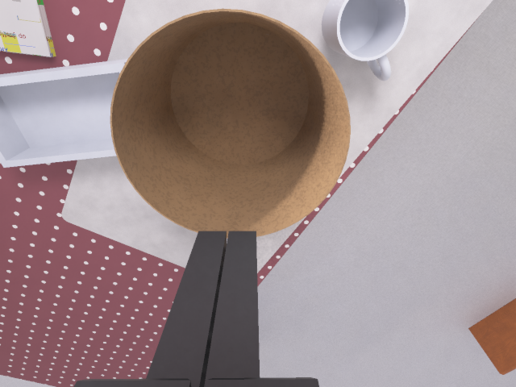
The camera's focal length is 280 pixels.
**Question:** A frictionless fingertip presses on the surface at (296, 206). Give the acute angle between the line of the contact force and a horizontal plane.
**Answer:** 1°

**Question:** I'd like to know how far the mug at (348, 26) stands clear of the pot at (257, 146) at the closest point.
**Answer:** 3.2 cm

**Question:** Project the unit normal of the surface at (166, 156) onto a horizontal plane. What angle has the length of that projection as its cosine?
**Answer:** 3°

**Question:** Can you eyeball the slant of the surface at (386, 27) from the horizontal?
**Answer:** 90°

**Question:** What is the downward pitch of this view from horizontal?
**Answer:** 58°

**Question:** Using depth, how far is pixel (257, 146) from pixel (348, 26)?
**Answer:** 19.2 cm

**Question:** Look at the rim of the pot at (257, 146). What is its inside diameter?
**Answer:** 20.5 cm

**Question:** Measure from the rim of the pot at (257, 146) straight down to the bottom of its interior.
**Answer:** 16.5 cm

